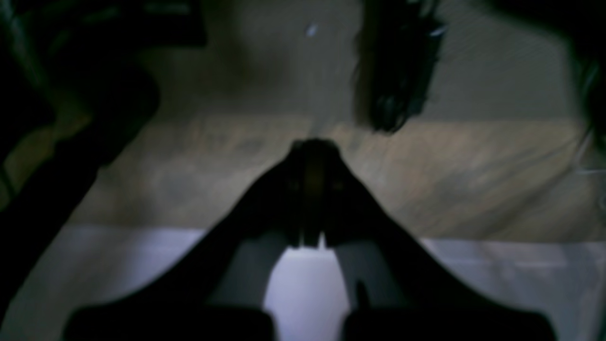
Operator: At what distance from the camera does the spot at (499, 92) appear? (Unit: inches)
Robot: approximately 19.7 inches
